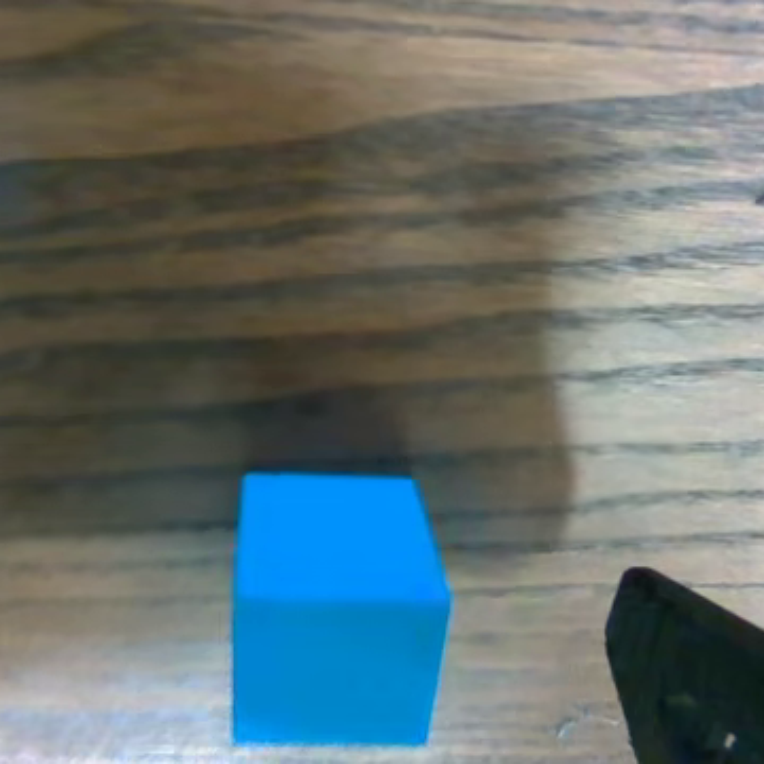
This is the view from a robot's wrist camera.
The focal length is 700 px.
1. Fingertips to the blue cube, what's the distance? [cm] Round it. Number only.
2
